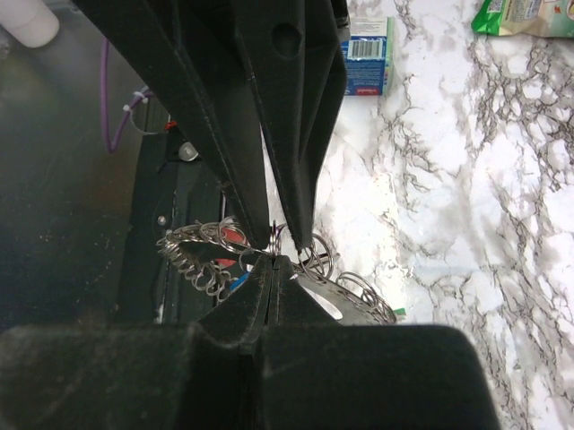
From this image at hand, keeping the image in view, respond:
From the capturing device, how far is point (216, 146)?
0.396ft

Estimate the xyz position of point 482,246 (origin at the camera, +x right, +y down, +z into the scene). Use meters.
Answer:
(0.211, 0.033, 0.380)

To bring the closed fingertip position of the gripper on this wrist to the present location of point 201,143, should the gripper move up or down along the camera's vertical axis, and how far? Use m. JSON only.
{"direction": "up", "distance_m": 0.045}

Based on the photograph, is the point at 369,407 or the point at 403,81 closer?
the point at 369,407

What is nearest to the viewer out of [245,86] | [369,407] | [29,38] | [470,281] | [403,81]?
[369,407]

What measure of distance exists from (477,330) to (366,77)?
31.5cm

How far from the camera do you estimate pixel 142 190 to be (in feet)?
1.561

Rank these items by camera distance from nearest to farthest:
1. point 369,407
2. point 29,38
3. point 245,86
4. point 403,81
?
1. point 369,407
2. point 245,86
3. point 403,81
4. point 29,38

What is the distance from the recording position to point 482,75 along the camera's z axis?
17.84 inches

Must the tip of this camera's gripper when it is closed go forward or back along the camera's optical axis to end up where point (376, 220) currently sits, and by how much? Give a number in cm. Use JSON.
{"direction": "forward", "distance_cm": 26.1}

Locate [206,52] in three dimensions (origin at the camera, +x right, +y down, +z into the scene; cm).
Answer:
(-2.7, -5.4, 11.6)

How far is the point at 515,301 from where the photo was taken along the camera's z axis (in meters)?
0.356

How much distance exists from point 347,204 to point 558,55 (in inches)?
13.21

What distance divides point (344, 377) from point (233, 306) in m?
0.063

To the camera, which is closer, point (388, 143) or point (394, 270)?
point (394, 270)

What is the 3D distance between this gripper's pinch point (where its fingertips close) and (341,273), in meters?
0.256

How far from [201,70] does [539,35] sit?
0.523 meters

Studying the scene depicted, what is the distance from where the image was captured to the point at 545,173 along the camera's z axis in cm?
39.6

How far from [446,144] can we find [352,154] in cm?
11.3

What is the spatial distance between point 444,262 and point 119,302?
0.381 m

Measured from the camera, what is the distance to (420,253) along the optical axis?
0.389 m

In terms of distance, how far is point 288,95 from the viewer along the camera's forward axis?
0.348 feet

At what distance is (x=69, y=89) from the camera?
0.568 meters

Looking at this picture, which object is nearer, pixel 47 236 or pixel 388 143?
pixel 388 143

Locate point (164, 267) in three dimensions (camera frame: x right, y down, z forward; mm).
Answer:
(-153, 62, 432)

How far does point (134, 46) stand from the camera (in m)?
0.100

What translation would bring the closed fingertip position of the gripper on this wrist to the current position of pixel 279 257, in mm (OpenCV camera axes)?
(2, -3, -8)
